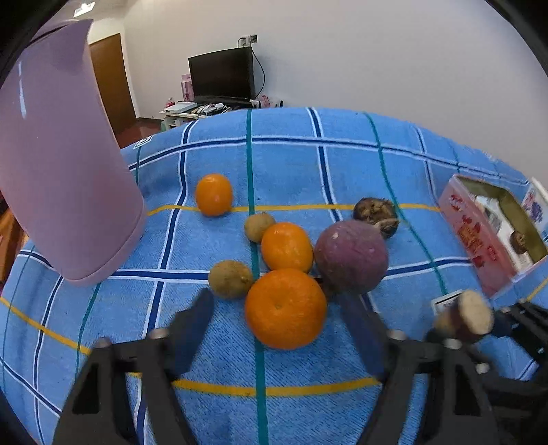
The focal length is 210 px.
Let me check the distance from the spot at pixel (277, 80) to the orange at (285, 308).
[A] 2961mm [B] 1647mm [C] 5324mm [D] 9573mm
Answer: [B] 1647mm
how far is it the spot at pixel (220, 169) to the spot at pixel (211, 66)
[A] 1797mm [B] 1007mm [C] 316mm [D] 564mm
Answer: [A] 1797mm
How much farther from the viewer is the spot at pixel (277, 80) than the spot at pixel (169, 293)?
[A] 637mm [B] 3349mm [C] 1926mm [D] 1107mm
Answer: [D] 1107mm
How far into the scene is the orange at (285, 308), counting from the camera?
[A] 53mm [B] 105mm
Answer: [B] 105mm
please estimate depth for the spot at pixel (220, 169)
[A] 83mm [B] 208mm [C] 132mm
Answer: [B] 208mm
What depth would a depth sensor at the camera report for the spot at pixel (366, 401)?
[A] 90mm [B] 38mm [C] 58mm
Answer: [A] 90mm
